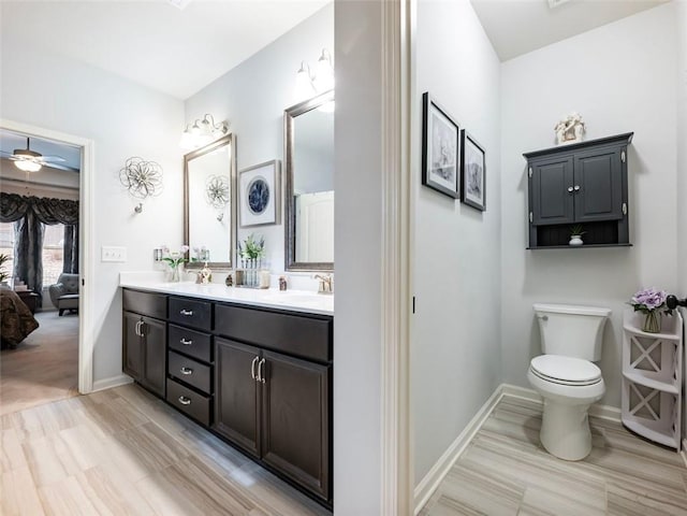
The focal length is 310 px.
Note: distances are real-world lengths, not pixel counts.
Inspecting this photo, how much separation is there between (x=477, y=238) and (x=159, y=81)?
296 centimetres

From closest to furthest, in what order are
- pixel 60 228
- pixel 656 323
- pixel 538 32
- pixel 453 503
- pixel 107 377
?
pixel 453 503
pixel 656 323
pixel 538 32
pixel 107 377
pixel 60 228

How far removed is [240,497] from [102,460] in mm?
826

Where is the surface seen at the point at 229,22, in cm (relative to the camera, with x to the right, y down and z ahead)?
(-76, -158, 207)

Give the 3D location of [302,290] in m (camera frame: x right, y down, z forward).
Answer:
(-0.27, 0.21, 2.03)

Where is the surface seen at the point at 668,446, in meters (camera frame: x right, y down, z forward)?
(1.72, 1.00, 1.64)

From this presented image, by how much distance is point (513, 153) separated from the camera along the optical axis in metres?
2.30

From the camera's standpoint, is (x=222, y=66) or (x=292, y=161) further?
(x=222, y=66)

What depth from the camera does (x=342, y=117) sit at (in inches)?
41.4

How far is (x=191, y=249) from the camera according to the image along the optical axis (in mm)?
2939

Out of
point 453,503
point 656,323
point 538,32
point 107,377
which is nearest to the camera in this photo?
point 453,503

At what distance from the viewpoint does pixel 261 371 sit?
1.38 m

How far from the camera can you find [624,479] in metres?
1.43

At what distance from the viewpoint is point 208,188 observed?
9.14ft

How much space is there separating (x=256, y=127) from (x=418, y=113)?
1.56 metres

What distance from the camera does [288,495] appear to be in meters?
1.36

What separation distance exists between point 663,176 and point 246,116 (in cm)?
280

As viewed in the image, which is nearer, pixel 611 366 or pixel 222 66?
pixel 611 366

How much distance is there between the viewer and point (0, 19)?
2047mm

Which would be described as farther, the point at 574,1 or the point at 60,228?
the point at 60,228

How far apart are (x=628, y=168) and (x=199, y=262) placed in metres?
3.27

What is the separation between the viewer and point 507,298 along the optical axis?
2.34 m

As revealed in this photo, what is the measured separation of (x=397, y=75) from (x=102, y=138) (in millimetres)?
2708
